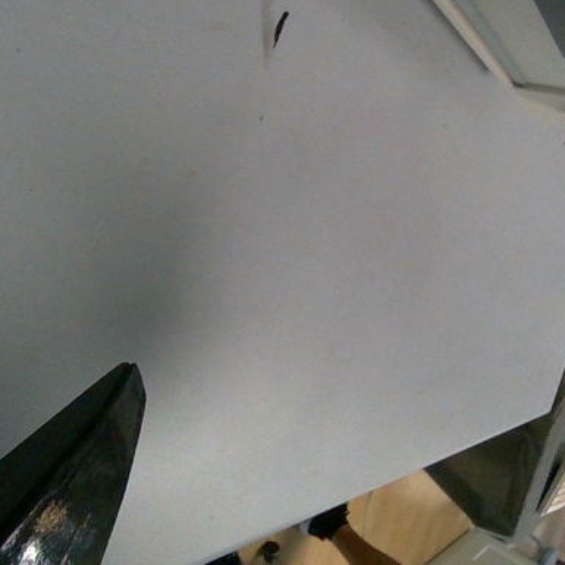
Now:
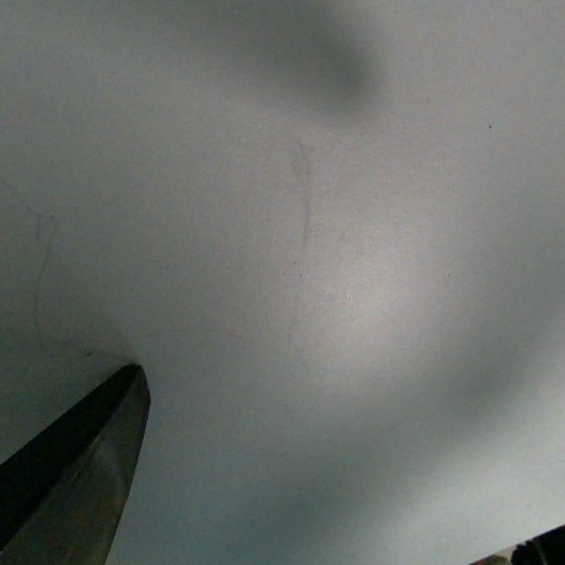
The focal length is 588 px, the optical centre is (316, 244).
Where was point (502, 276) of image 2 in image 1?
[99, 200]
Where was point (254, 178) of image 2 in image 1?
out of view
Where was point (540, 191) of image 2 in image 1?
[106, 119]
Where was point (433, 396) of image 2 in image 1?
[71, 327]
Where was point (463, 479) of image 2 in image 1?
[156, 435]
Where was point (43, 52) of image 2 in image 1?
out of view
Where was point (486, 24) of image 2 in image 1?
out of view
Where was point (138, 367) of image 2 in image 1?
on the gripper
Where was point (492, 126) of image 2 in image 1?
[22, 52]
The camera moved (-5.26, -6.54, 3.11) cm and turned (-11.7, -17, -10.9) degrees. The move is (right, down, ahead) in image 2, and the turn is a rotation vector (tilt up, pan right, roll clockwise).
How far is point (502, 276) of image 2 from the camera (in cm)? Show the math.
In image 1: (99, 200)
Lens distortion: small
Without the rotation = (99, 200) rotated by (11.7, 17, 10.9) degrees = (300, 58)
Shift in y = 58 - 276 = -218 px
Pixels from centre = 58 - 244 = -186 px
Depth = (focal length * move down - pixels from centre * move ahead) / shift = (588 * (-6.54) - (-186) * 3.11) / (-218) = (-3845.52 - (-578.46)) / (-218) = -3267.06 / (-218) = 15.0 cm
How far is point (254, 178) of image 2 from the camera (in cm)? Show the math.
In image 1: out of view, so can't triangulate
Estimated depth: about 9.5 cm
